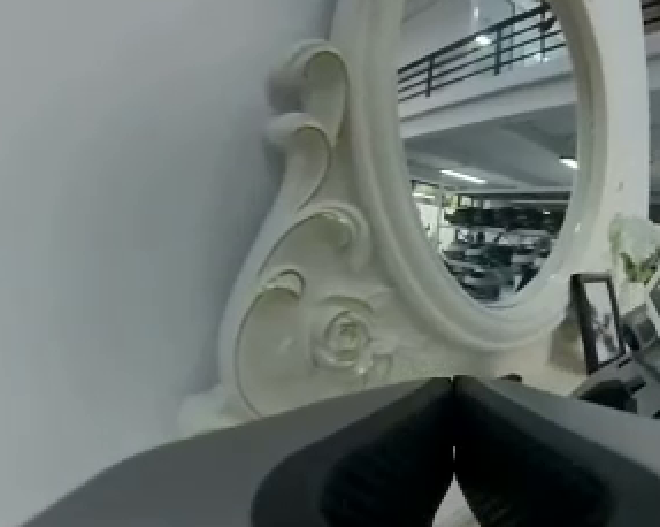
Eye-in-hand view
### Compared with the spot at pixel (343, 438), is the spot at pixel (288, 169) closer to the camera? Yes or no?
No

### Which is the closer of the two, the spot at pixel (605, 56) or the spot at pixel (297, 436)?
The spot at pixel (297, 436)

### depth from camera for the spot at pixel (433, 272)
0.332 m

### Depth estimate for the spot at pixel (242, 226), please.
0.315 m

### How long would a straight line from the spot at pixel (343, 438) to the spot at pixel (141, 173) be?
0.282 m

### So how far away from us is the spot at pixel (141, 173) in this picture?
0.283 m

